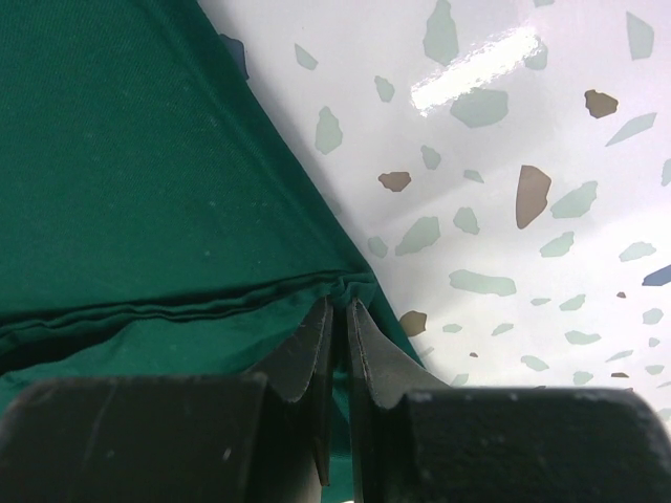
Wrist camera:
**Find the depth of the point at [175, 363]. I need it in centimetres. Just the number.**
22.7

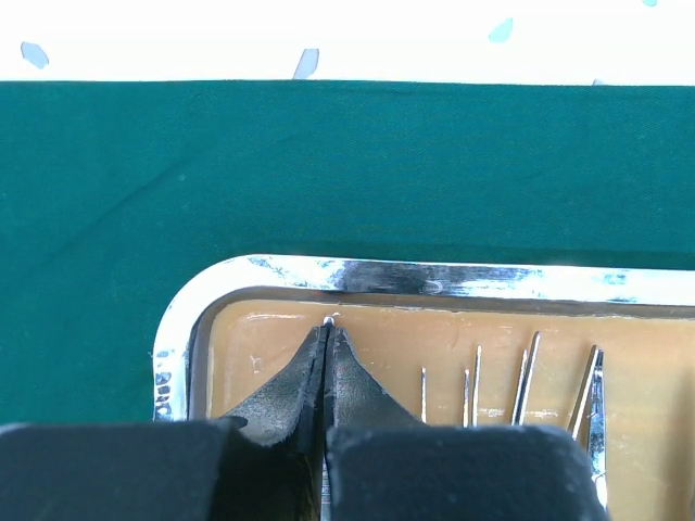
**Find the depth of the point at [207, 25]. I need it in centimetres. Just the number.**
15.6

